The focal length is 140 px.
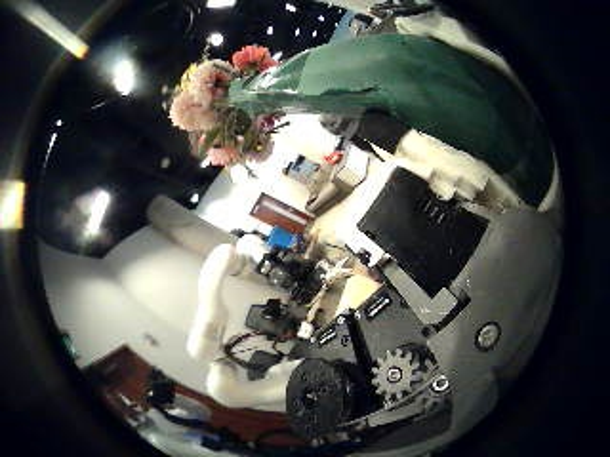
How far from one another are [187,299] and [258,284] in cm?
130.8

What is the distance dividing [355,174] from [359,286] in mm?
2495

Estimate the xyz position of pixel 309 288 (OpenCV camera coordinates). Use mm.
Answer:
(17, 117, 255)

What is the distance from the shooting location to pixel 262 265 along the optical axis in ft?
0.994

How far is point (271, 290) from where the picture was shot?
2620 millimetres

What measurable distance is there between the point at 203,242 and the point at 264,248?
7.876 ft

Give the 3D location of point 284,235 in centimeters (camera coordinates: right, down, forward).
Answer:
(-22.0, 13.9, 200.7)

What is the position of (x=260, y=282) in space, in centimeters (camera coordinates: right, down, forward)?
(-78.9, 112.2, 264.8)

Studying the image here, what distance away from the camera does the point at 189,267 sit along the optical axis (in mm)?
1924

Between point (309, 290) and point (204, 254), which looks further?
point (204, 254)

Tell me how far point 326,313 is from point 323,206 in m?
2.861

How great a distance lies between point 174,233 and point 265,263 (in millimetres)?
2763

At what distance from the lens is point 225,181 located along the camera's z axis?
3821mm

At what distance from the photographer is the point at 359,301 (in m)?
0.647

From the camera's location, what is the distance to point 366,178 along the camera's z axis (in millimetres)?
2662

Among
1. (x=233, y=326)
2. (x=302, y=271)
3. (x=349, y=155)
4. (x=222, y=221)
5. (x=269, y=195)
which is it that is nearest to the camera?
(x=302, y=271)

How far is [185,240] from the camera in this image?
2081 mm

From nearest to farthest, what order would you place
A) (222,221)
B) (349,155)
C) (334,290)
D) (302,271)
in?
(302,271) → (334,290) → (349,155) → (222,221)

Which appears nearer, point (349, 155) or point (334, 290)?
point (334, 290)

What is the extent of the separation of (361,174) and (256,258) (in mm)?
2893

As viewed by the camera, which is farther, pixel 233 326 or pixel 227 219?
pixel 227 219

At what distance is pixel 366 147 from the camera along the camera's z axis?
5.578 ft

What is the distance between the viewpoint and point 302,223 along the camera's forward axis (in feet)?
14.543
